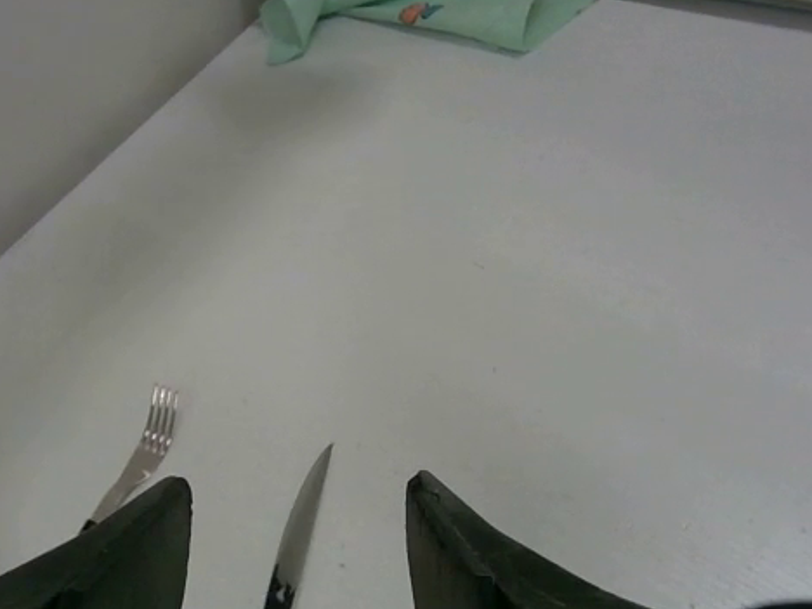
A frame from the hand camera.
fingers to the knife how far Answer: roughly 10.0 inches
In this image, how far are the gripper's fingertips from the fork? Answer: Roughly 13.0 inches.
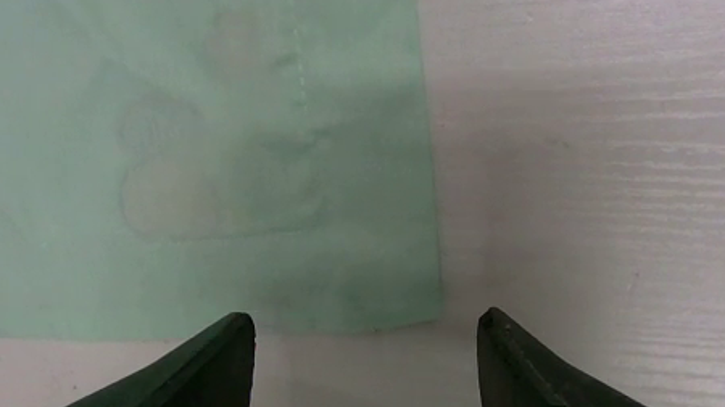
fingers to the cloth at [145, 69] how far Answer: roughly 3.3 inches
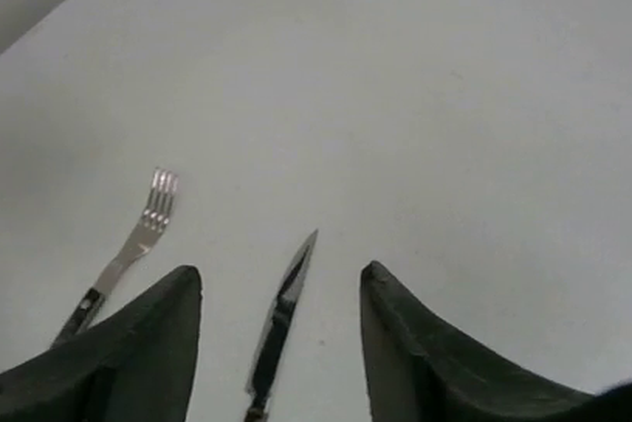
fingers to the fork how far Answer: roughly 12.6 inches
